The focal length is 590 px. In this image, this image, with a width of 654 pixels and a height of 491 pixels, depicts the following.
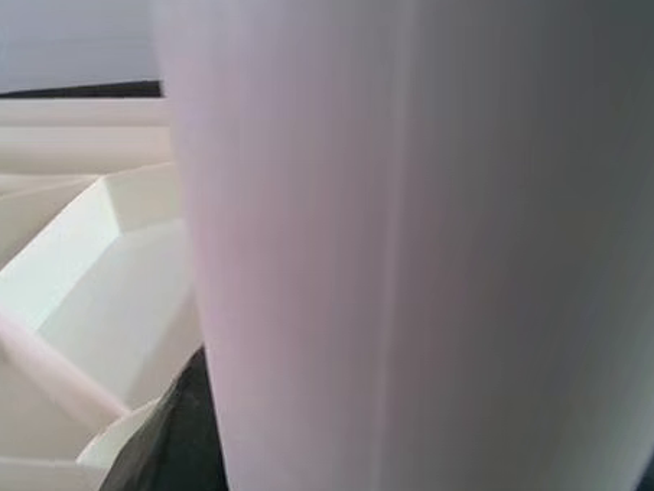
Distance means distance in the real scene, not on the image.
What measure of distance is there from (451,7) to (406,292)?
0.021 metres

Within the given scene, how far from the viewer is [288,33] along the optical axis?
4.2 centimetres

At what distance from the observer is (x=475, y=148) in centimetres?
4.3

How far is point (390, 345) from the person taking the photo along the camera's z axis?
1.93 inches

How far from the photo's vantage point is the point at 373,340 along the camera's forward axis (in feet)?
0.162

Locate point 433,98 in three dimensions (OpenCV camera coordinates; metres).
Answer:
(0.008, -0.010, 0.042)

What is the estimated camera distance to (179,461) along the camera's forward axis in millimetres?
59

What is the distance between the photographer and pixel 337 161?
0.146 feet

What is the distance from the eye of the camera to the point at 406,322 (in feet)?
0.157

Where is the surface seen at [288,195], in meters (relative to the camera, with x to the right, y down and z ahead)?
(-0.003, -0.004, 0.047)

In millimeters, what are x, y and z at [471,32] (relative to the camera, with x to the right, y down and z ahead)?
(10, -14, 40)

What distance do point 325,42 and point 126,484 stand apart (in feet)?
0.156

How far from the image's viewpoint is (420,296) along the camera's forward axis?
0.047 meters

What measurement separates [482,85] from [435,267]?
14mm

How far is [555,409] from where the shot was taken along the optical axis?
52mm

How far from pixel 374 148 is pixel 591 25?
0.055ft

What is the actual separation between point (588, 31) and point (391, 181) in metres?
0.017
